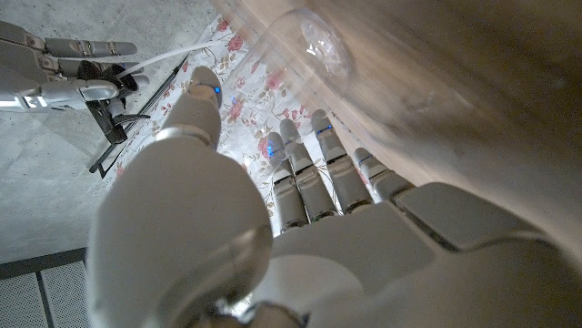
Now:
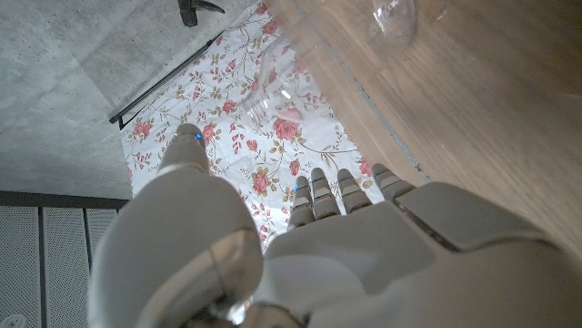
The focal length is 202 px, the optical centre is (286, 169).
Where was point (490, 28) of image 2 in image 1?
[490, 148]
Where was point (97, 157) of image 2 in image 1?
[86, 207]
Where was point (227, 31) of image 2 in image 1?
[192, 55]
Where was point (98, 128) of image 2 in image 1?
[79, 180]
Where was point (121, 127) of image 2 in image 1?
[102, 175]
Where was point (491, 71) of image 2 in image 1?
[495, 182]
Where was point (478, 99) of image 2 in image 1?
[481, 193]
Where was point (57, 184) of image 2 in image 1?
[50, 244]
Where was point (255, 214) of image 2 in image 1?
hidden
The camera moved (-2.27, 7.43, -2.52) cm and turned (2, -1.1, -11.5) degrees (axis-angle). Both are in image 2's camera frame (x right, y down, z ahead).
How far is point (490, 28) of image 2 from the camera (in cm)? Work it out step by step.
Same point in image 1: (490, 148)
Lens distortion: small, but non-square pixels can throw off triangulation
Depth ≈ 9.9 cm
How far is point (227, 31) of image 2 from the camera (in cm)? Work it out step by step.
Same point in image 1: (192, 55)
Lens distortion: small, but non-square pixels can throw off triangulation
Depth ≈ 80.0 cm
